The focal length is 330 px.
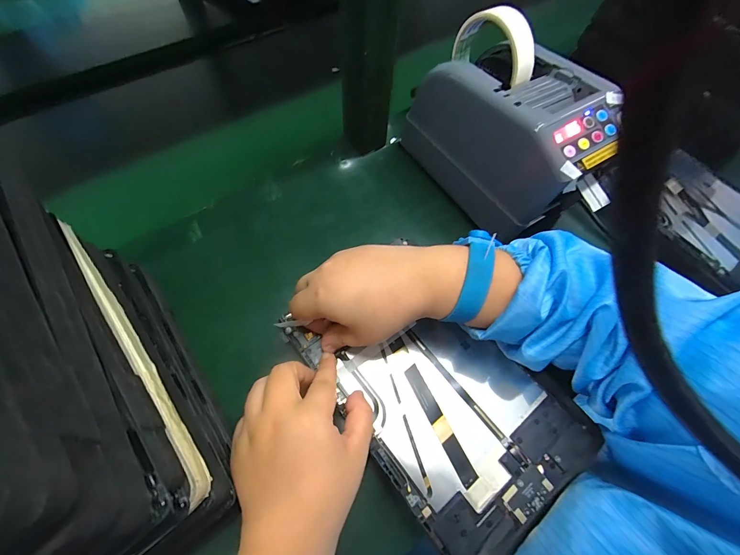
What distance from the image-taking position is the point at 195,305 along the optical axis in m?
0.308

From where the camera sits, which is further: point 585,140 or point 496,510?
point 585,140

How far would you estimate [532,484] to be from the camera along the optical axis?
0.803 ft

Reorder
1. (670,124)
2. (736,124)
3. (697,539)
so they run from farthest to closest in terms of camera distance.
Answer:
(670,124) → (736,124) → (697,539)

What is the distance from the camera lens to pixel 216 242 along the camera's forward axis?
35.2 cm

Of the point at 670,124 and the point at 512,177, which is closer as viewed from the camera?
the point at 512,177

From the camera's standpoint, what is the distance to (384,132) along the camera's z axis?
41.1 centimetres

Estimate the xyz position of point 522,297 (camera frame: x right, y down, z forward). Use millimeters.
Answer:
(103, 13, 221)

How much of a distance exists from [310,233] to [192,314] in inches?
5.69

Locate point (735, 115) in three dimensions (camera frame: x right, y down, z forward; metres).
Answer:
(0.479, -0.214, 0.427)

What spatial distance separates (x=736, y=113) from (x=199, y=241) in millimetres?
690

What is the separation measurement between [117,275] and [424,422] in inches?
11.20

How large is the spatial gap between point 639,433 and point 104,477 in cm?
31.8

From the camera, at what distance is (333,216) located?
0.379 m

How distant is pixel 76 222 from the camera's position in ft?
1.079

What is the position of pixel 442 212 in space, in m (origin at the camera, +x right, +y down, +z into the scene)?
(0.084, -0.076, 0.381)

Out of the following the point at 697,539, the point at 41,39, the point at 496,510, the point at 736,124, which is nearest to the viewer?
the point at 697,539

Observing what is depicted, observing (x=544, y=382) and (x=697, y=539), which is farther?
(x=544, y=382)

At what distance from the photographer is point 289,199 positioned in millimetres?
385

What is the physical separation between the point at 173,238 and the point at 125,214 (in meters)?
0.064

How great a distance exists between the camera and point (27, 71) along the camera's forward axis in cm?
94.3

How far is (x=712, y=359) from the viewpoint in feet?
0.631

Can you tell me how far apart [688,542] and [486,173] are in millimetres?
287
